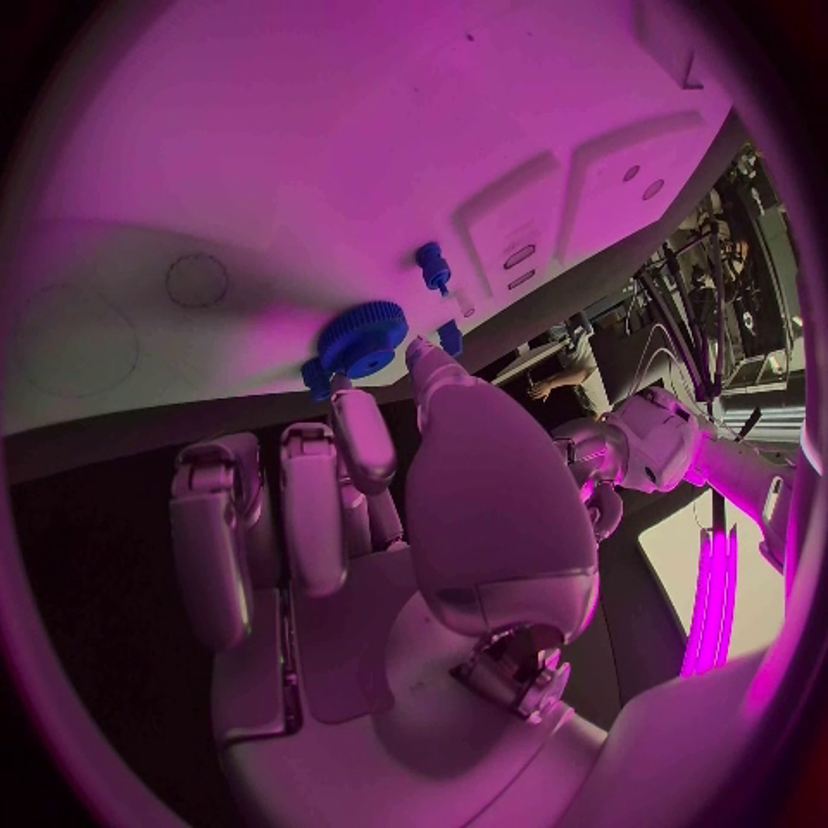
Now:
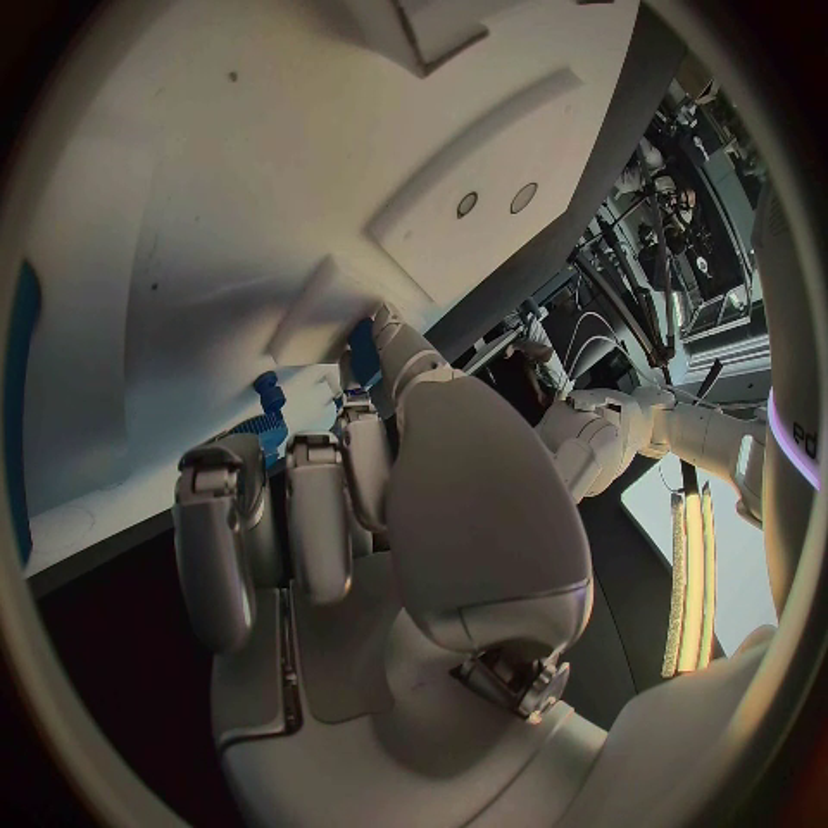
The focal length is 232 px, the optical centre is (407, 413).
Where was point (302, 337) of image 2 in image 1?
[500, 213]
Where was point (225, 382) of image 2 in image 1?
[406, 219]
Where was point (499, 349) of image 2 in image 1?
[541, 358]
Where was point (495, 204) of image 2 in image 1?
[637, 185]
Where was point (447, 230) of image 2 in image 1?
[610, 187]
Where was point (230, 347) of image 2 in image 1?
[445, 175]
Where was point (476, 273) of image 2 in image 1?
[591, 246]
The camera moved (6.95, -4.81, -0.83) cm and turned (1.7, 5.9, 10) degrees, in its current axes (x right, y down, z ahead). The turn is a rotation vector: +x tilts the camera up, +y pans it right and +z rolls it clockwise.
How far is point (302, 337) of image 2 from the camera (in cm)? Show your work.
In image 1: (500, 213)
Lens distortion: too large to triangulate
Estimated depth: about 10.1 cm
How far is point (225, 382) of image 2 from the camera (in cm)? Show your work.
In image 1: (406, 219)
Lens distortion: too large to triangulate
Estimated depth: about 9.3 cm
